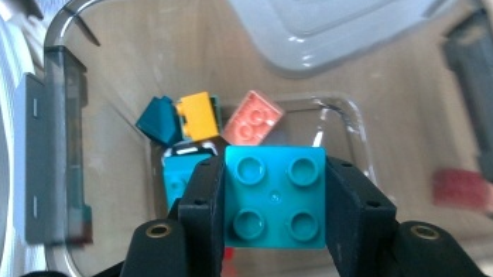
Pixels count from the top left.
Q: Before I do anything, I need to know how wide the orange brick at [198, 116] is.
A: 23 mm
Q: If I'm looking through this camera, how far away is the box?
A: 152 mm
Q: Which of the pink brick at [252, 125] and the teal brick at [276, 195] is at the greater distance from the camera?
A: the pink brick
